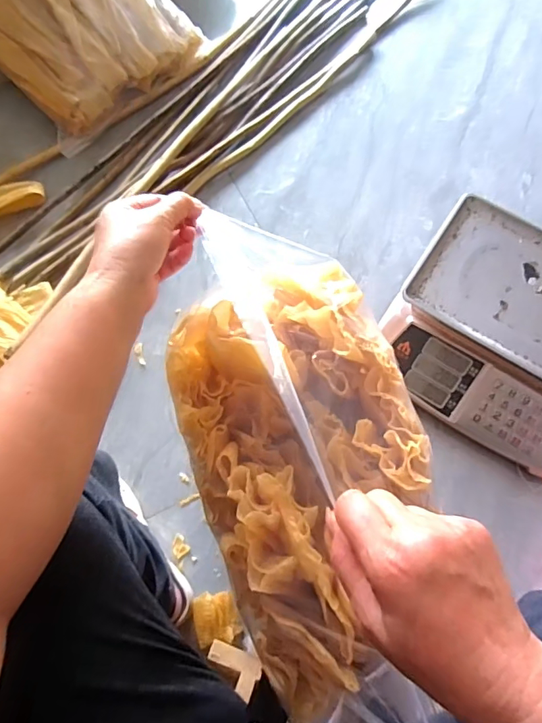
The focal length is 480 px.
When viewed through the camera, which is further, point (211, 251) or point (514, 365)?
point (514, 365)

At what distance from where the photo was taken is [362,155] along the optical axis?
0.953 meters

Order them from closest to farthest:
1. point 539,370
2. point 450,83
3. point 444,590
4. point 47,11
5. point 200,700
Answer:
point 444,590 < point 200,700 < point 539,370 < point 47,11 < point 450,83

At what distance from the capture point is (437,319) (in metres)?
0.738

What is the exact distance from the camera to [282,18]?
108.3cm

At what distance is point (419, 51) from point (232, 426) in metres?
1.029

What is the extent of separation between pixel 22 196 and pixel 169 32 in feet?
1.502

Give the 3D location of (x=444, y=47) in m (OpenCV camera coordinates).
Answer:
(0.389, -0.704, 1.040)

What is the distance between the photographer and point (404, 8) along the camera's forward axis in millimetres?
1076

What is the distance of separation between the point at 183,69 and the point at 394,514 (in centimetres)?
106.6

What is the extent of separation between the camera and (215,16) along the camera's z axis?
3.892 feet

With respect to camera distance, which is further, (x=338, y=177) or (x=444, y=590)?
(x=338, y=177)

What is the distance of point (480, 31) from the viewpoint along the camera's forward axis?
1.061 metres

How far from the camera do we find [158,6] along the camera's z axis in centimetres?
95.8

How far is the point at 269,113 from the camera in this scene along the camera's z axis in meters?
0.988

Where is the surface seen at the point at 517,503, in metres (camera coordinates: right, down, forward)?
(0.372, 0.213, 0.735)

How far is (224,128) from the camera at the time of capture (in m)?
0.966

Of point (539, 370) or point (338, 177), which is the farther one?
point (338, 177)

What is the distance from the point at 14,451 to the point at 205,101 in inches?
36.80

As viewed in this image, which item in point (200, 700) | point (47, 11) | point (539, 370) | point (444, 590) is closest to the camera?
point (444, 590)

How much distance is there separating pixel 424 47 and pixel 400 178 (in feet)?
1.196

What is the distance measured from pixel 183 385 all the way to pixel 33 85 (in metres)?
0.854

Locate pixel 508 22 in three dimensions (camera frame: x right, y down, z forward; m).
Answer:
(0.549, -0.785, 1.073)
